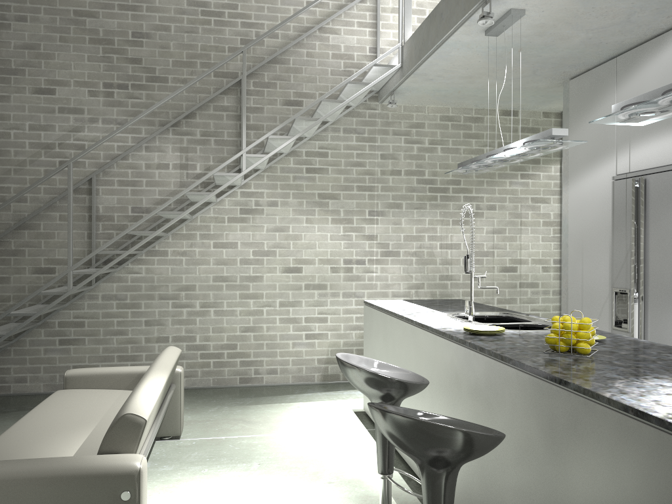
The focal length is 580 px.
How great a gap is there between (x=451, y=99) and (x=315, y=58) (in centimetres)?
150

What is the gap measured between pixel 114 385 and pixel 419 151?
3.87m

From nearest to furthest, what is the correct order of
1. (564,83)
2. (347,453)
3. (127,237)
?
(347,453), (564,83), (127,237)

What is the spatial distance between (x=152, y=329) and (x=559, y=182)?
4730 mm

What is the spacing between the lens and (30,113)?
5.65m

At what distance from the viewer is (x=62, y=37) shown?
570 cm

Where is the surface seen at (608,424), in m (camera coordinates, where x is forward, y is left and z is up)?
(1.78, -0.83, -0.53)

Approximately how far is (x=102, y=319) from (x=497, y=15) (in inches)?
177

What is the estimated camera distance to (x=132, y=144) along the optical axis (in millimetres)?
5818

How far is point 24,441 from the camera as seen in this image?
3.03m

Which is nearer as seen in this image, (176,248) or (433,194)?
(176,248)

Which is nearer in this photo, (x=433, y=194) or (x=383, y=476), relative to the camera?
(x=383, y=476)

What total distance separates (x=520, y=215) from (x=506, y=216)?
174 mm

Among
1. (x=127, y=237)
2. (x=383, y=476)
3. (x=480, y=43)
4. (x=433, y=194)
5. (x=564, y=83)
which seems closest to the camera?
(x=383, y=476)

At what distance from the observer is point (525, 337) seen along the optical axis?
2.98 m

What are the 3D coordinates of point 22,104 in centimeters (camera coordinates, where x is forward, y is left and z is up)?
(564, 304, 143)

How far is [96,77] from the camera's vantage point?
5.76 metres

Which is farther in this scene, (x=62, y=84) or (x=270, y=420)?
(x=62, y=84)

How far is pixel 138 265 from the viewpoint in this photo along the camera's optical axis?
19.1 ft

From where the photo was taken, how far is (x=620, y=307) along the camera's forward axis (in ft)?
15.2

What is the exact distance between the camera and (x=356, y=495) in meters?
3.37

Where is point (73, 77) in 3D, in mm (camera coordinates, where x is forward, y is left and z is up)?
(5717, 2582, 1718)

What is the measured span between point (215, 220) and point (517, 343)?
3.89m
